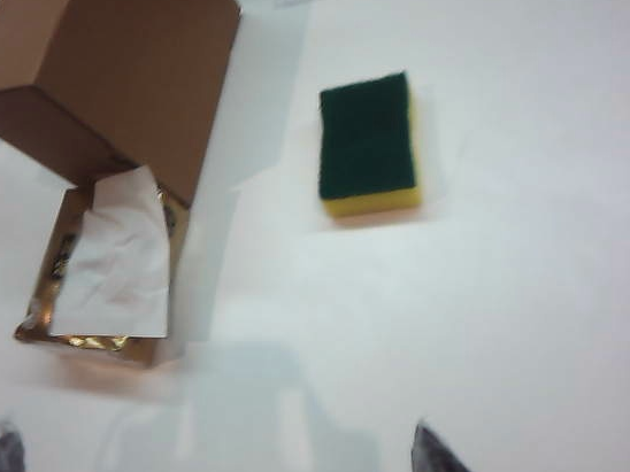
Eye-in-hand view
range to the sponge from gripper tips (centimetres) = 30
